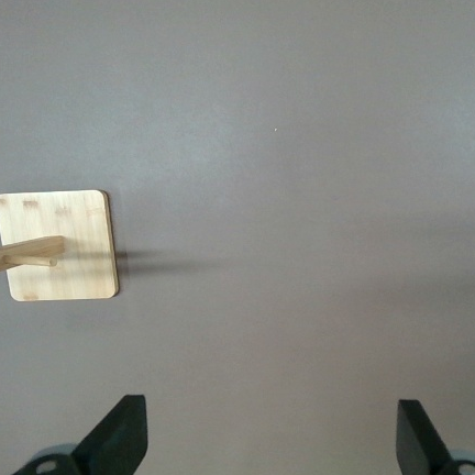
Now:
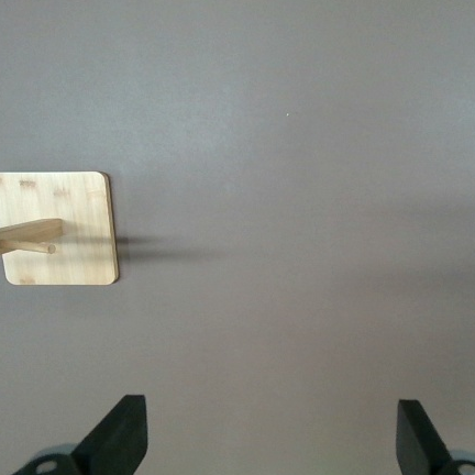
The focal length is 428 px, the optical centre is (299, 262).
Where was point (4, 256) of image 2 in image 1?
[9, 272]
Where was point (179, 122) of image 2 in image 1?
[173, 140]
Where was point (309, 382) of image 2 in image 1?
[307, 387]
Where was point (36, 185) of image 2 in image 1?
[39, 204]
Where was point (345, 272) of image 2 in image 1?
[337, 278]
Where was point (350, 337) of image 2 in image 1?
[344, 341]
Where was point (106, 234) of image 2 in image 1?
[105, 249]
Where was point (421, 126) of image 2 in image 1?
[404, 136]
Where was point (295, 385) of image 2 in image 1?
[293, 391]
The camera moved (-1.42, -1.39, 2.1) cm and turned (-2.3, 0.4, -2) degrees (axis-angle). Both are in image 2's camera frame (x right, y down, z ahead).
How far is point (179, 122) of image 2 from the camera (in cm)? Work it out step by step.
Match in image 1: (173, 140)
Lens distortion: small
Without the rotation = (173, 140) rotated by (2.3, -0.4, 2) degrees = (173, 116)
Shift in x = 173 - 179 = -6 px, too small to triangulate
Depth by eye: about 57.0 cm
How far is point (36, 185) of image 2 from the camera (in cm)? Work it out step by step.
Match in image 1: (39, 204)
Lens distortion: small
Without the rotation = (39, 204) rotated by (2.3, -0.4, 2) degrees = (36, 177)
Shift in y = 177 - 185 = -8 px, too small to triangulate
Depth by eye: about 58.1 cm
